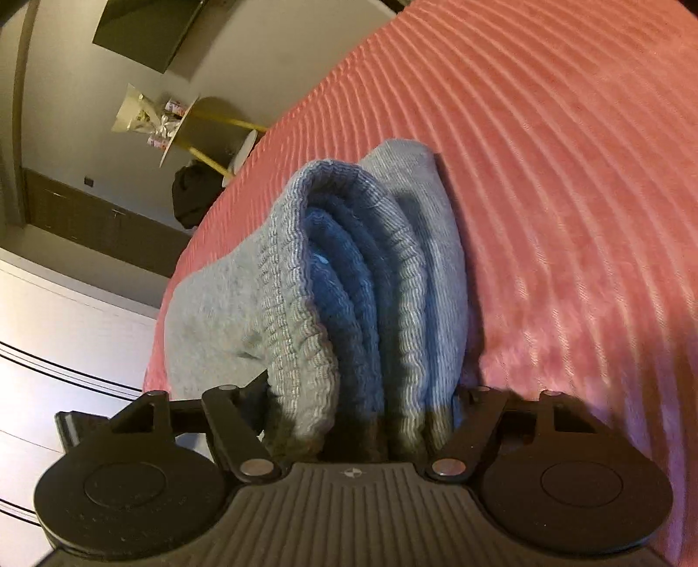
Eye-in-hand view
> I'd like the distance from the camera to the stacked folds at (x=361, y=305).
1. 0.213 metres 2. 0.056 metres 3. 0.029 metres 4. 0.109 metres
4
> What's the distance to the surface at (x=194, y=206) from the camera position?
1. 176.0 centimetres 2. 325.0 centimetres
1
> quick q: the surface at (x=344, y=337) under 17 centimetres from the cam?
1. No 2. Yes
2
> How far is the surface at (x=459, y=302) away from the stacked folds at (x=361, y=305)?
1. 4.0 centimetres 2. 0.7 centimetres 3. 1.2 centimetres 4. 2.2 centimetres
1
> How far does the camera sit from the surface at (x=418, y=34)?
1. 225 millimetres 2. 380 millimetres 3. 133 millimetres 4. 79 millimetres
1
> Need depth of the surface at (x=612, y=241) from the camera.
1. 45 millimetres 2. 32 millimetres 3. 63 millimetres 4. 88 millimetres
4
